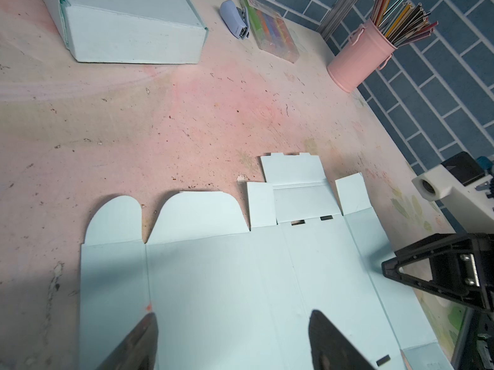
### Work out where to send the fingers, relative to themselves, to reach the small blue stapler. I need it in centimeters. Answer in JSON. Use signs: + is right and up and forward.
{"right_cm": 1.1, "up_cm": 18.6, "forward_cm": 40.4}

